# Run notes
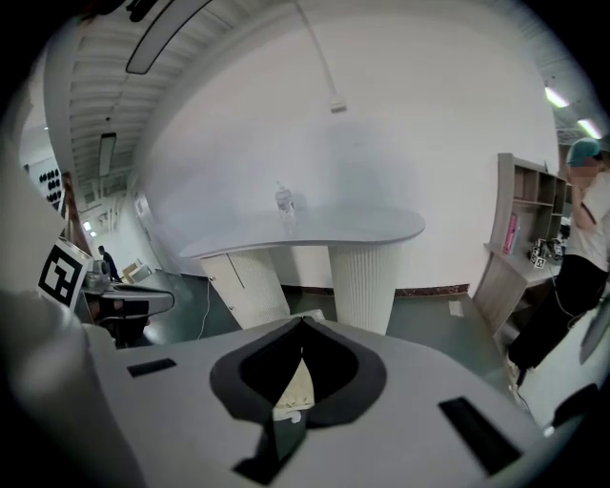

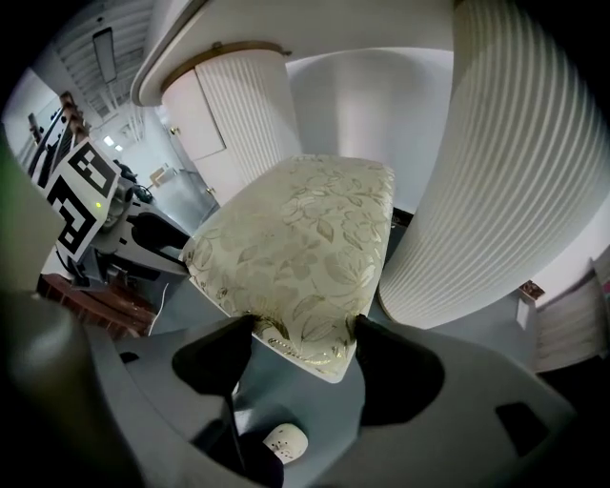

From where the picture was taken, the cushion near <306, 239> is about 11 centimetres away.
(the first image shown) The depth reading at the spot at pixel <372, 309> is 51 centimetres.
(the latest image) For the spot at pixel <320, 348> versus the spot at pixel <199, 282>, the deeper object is the spot at pixel <199, 282>.
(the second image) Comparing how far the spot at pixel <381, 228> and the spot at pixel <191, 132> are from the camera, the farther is the spot at pixel <191, 132>.
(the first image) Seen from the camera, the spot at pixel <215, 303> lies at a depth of 131 centimetres.
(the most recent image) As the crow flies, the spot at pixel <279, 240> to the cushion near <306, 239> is 2 centimetres.
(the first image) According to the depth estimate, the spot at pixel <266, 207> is 99 centimetres from the camera.
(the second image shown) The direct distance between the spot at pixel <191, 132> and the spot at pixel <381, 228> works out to 47 centimetres.
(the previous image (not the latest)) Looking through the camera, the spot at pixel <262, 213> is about 102 centimetres away.
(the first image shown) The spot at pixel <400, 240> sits 30 centimetres from the camera.
